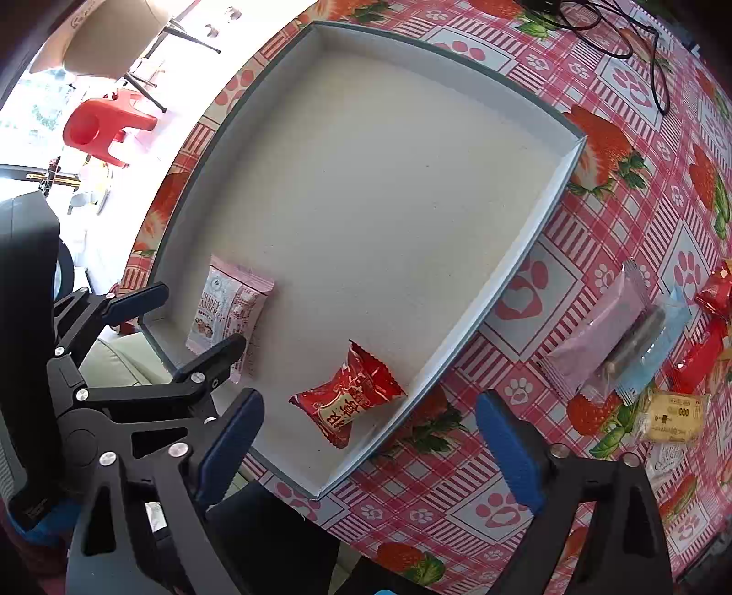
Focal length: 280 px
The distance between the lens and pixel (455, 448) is 19 centimeters.
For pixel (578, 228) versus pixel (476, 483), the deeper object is pixel (476, 483).
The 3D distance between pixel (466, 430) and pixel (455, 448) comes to 2 centimeters.
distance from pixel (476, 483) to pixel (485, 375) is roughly 10 centimeters
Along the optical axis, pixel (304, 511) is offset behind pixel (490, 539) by 5 centimeters.
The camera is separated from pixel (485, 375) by 18 centimeters.
